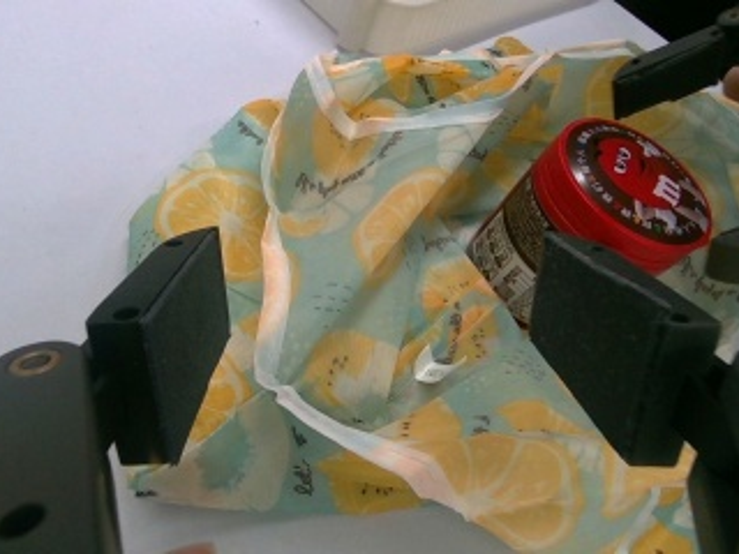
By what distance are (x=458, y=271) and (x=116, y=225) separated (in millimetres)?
140

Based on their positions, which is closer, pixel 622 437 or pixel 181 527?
pixel 622 437

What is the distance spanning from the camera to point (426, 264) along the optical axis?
0.21m

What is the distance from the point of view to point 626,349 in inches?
3.23

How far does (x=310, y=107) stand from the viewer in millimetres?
189

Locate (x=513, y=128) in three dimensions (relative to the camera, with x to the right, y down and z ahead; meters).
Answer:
(0.068, -0.070, 0.239)

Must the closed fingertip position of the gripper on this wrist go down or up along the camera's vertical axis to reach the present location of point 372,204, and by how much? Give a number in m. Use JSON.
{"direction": "up", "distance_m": 0.020}

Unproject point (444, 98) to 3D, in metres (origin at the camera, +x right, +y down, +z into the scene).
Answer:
(0.033, -0.080, 0.225)

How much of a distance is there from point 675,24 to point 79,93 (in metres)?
0.53

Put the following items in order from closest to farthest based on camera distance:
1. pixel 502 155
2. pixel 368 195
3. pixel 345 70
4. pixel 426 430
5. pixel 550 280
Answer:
pixel 550 280 → pixel 426 430 → pixel 368 195 → pixel 345 70 → pixel 502 155

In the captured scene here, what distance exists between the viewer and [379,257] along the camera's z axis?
160 millimetres

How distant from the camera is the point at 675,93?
21.8cm

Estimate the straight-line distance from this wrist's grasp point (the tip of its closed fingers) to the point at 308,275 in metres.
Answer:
0.05

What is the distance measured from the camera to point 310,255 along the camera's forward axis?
0.515 ft

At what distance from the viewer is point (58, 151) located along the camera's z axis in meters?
0.20

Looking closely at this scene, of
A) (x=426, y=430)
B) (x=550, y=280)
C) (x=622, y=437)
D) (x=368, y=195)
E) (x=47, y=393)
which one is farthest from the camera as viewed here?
(x=368, y=195)

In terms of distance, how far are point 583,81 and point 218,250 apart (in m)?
0.21

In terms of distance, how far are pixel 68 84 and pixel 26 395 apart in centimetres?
21.6

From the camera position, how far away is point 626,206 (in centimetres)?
17.5

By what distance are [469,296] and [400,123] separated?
0.243 feet

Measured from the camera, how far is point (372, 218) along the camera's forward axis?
6.57 inches

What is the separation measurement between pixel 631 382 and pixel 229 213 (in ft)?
0.51

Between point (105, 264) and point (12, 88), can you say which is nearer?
point (105, 264)

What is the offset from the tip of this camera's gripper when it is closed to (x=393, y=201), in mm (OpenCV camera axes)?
(8, -21, 62)

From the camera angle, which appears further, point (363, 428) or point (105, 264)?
point (105, 264)

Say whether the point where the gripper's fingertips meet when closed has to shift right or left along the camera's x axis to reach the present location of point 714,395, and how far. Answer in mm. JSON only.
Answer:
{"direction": "right", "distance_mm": 48}

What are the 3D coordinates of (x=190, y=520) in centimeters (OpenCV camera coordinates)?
(-5.4, 7.4, 14.9)
